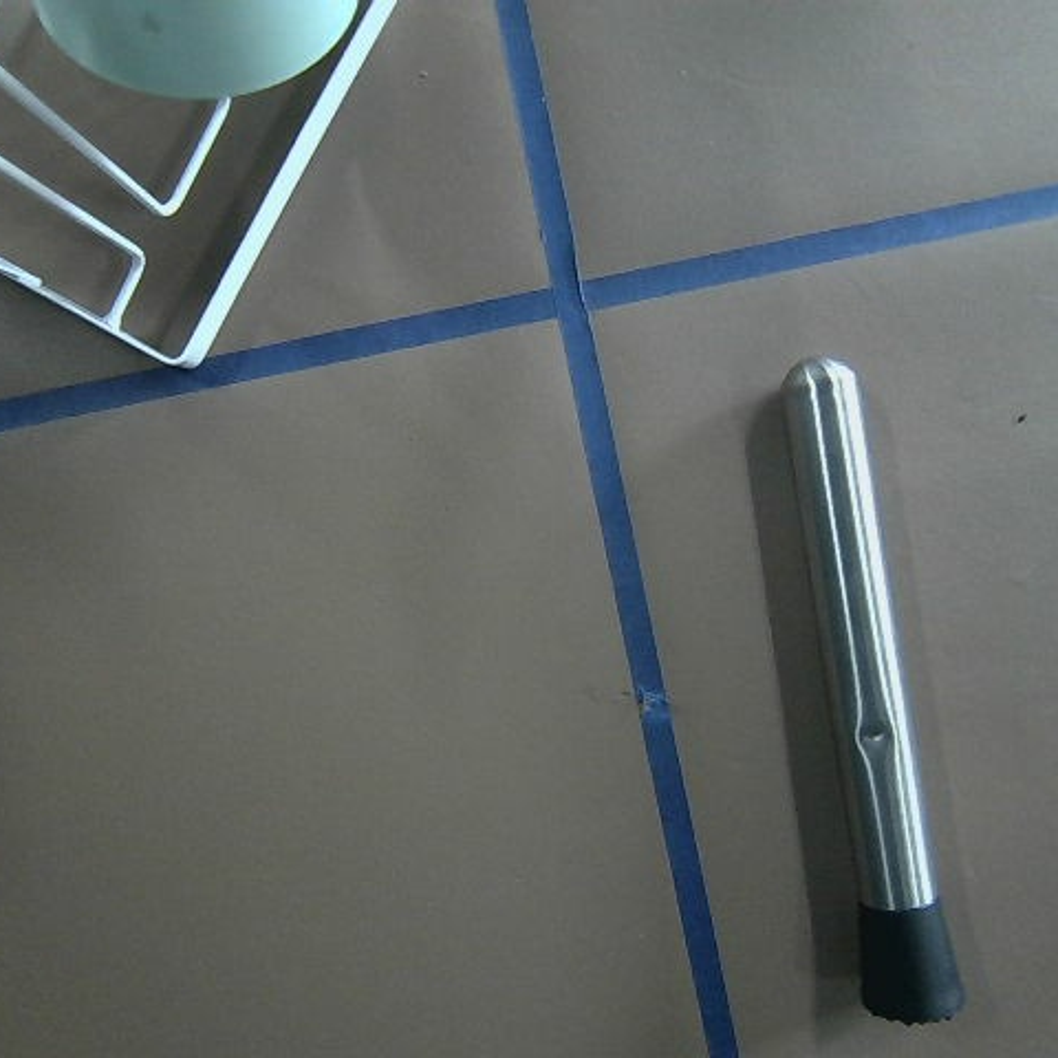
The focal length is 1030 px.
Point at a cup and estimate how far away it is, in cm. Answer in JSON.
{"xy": [188, 49], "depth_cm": 22.4}
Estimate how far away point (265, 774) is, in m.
0.34
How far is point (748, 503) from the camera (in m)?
0.33
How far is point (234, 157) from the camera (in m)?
0.33
